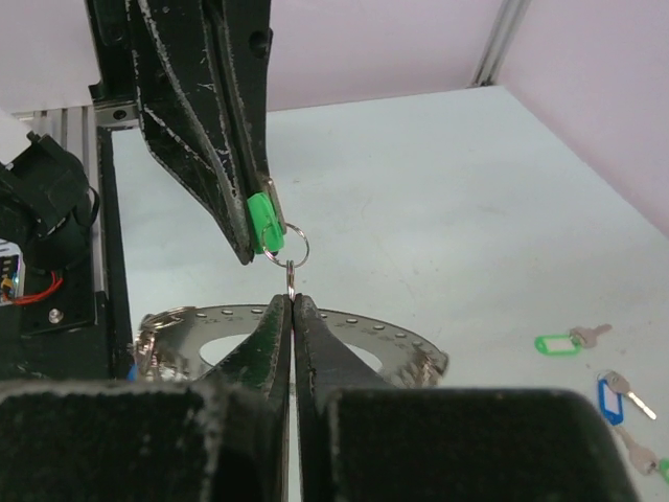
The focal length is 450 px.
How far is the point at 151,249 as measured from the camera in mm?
522

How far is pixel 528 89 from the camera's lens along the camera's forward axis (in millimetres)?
830

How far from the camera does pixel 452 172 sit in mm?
686

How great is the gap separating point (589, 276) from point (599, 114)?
0.285 meters

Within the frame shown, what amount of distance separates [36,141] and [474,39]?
0.763 meters

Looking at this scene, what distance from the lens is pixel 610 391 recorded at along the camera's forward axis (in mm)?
481

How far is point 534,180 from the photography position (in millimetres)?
698

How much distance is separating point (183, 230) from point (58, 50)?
0.342m

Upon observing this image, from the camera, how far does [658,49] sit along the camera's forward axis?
62.4 centimetres

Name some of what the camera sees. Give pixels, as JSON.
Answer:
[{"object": "small split ring", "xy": [280, 238]}, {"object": "keyring", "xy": [291, 278]}]

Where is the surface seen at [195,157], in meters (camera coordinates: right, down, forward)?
(-0.058, -0.039, 0.182)

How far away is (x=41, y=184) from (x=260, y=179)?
1.072 feet

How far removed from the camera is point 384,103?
2.583ft

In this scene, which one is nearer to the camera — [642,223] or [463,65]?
[642,223]

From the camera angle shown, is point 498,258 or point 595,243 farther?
point 595,243

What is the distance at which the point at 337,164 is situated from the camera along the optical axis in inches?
26.12

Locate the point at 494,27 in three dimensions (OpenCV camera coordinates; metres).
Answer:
(0.289, -0.406, 0.842)

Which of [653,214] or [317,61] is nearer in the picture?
[653,214]
